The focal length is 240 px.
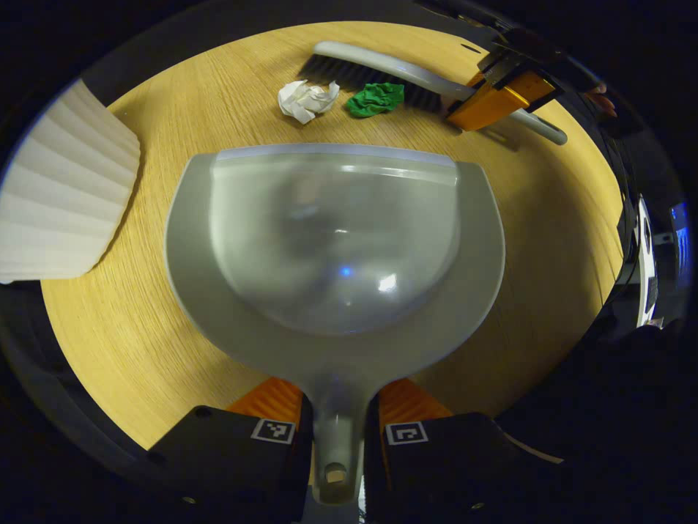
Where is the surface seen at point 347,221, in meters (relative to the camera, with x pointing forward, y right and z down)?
(0.143, -0.001, -0.028)

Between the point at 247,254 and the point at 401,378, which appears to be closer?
the point at 401,378

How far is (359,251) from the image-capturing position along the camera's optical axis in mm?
142

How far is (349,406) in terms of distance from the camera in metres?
0.087

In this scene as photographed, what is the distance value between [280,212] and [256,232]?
2.1 centimetres

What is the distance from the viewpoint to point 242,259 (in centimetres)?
13.6

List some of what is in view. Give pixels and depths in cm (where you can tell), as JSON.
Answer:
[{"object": "green paper wad", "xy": [375, 99], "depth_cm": 13.6}, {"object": "crumpled white paper ball", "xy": [307, 99], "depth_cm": 11.9}, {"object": "white ribbed garbage bin", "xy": [57, 196]}, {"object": "wooden desktop", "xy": [105, 321]}, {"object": "grey dustpan", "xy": [335, 248], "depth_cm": 14.1}]

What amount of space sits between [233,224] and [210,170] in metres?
0.051

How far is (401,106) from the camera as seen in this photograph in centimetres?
15.4

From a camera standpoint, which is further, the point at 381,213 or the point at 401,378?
the point at 381,213

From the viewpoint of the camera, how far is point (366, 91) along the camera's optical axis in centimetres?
13.4

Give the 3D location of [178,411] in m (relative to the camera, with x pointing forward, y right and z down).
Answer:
(0.114, -0.139, 0.140)

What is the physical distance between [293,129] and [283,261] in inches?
4.30

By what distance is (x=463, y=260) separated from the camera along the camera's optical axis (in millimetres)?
140

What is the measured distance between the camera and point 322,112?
5.71 inches

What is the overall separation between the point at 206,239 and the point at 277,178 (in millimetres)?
64

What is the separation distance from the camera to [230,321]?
0.113 metres
